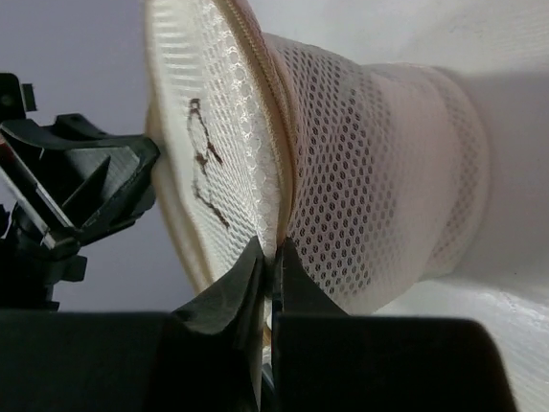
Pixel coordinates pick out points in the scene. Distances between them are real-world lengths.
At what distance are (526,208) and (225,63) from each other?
0.570ft

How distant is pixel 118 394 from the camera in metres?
0.03

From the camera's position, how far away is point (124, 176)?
0.781ft

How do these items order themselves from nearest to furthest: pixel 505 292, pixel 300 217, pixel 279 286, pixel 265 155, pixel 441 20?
pixel 279 286 < pixel 265 155 < pixel 300 217 < pixel 505 292 < pixel 441 20

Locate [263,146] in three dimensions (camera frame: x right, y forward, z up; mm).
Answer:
(-4, 120, 19)

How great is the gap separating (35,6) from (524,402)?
0.80 meters

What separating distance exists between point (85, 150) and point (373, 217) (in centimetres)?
18.8

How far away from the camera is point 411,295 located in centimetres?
27.5

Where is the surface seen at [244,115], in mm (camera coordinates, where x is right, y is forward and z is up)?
(-10, 123, 30)

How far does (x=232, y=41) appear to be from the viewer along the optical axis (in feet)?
0.40

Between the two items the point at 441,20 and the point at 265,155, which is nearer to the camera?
the point at 265,155

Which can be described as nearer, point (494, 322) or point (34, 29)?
point (494, 322)

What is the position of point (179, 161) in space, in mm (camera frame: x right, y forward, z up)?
(-53, 211, 25)

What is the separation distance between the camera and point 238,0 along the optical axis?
0.404 feet

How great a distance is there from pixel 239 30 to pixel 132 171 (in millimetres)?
143

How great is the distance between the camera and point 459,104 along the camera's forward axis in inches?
8.59

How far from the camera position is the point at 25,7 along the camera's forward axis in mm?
610

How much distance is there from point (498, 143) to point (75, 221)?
0.27 m

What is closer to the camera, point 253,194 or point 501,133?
point 253,194

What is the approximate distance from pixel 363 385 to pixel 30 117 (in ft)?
2.48

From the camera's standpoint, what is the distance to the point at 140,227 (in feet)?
2.44

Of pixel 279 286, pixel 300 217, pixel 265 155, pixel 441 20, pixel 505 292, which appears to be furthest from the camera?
pixel 441 20

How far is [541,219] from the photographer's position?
0.621 ft
